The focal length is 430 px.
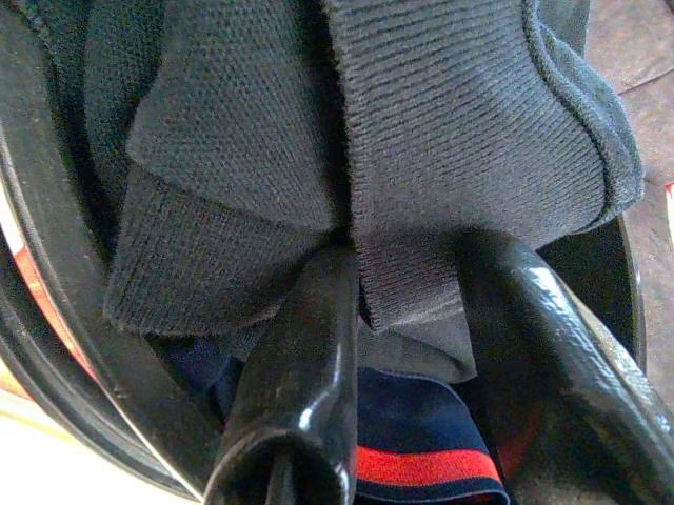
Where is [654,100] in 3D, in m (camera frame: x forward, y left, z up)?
(0.782, -0.582, 0.269)

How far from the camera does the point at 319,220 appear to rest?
3.45 inches

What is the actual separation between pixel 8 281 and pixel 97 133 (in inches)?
1.51

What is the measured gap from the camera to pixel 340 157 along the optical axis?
80 mm

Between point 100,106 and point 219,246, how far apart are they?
0.116ft

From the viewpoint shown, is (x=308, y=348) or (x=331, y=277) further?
(x=331, y=277)

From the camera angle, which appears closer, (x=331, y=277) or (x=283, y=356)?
(x=283, y=356)

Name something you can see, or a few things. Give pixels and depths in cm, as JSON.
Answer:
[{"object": "dark knit garment", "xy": [420, 125], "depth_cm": 7.8}]

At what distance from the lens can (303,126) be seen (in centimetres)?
7.5

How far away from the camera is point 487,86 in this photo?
0.08 metres

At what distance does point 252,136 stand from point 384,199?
0.03m

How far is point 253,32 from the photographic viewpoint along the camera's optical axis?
6.6cm

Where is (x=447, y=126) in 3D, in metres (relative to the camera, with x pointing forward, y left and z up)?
(0.080, -0.021, 0.023)

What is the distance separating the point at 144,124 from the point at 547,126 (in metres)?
0.08

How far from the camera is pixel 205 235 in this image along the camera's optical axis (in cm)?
7.9

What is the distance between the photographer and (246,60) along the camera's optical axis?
0.221 feet

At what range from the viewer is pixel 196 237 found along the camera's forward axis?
79 mm
